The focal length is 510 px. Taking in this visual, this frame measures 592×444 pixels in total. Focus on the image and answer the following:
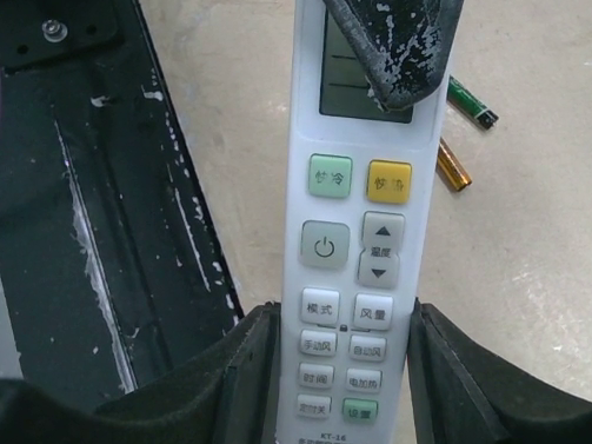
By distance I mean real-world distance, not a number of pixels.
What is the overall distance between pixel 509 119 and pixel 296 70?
0.231 metres

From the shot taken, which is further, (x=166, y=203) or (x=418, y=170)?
(x=166, y=203)

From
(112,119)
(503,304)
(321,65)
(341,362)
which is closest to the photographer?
(321,65)

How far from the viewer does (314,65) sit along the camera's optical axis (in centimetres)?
11.7

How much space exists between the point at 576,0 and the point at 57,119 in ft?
1.105

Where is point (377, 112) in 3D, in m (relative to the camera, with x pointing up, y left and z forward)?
(0.026, -0.019, 0.118)

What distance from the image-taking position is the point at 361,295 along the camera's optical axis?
132 millimetres

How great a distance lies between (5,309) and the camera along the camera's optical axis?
0.286 meters

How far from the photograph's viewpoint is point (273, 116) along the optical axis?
310mm

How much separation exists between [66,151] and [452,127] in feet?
0.741

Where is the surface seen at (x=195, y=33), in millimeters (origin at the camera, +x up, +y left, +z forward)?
(118, 62, 324)

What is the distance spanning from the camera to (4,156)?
0.304 meters

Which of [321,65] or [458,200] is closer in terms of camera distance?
[321,65]

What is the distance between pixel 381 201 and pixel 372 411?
61 mm

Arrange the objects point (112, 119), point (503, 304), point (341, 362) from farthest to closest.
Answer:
point (112, 119) > point (503, 304) > point (341, 362)

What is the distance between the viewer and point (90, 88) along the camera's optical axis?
1.032 ft

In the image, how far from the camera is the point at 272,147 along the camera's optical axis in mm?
306

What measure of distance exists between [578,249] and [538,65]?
4.73 inches

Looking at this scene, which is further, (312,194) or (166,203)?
(166,203)

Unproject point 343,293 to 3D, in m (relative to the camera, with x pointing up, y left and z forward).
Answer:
(-0.019, -0.013, 0.133)

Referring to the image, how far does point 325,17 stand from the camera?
114mm

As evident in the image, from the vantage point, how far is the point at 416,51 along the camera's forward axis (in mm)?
99
